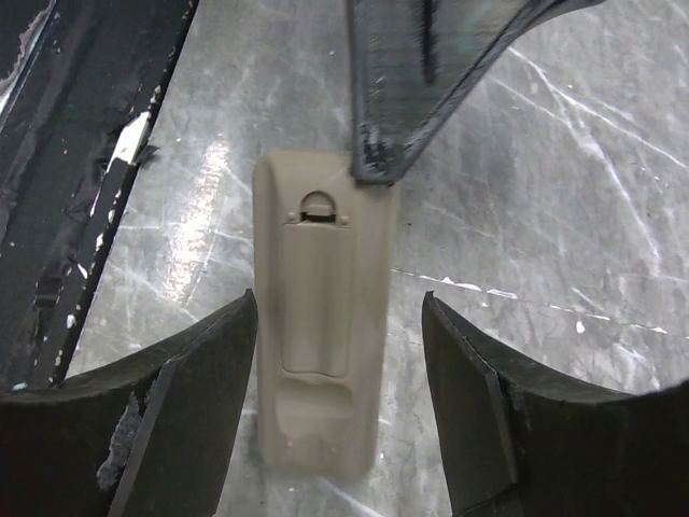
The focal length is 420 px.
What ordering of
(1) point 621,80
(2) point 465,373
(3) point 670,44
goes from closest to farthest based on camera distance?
(2) point 465,373, (1) point 621,80, (3) point 670,44

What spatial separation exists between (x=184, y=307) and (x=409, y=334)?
113 mm

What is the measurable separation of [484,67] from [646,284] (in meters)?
0.211

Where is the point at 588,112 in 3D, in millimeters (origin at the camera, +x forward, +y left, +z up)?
(286, -161, 98)

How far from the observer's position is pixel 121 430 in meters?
0.066

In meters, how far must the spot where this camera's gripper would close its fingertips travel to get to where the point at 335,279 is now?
0.014

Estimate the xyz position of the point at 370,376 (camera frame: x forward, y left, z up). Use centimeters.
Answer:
(15.2, -0.7, -4.3)

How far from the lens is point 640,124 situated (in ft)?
0.965

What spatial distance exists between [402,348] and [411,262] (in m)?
0.047

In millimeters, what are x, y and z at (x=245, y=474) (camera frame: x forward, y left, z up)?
(189, 48, -98)

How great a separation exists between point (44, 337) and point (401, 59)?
187 mm

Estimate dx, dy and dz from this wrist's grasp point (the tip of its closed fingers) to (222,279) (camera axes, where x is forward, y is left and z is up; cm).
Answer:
(5.9, 5.9, 0.7)

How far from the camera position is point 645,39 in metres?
0.317

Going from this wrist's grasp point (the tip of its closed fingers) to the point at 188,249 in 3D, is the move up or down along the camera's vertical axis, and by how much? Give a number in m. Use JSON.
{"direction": "up", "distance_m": 0.022}

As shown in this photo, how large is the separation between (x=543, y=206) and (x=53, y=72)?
0.281 metres

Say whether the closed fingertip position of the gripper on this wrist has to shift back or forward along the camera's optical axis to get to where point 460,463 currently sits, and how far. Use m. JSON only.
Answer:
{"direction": "back", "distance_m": 0.051}

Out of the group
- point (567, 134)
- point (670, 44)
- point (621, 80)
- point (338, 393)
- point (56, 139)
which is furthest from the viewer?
point (670, 44)

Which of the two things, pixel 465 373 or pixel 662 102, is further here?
pixel 662 102

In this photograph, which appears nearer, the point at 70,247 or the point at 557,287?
the point at 70,247

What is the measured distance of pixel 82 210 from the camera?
0.201m

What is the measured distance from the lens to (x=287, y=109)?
0.239 metres

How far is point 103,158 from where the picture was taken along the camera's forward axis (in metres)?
0.209

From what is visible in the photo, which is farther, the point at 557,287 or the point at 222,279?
the point at 557,287

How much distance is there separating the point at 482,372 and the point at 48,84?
246 mm

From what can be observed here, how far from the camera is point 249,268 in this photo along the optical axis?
0.212m

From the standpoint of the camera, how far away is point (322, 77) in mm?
249

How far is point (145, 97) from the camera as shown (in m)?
0.222
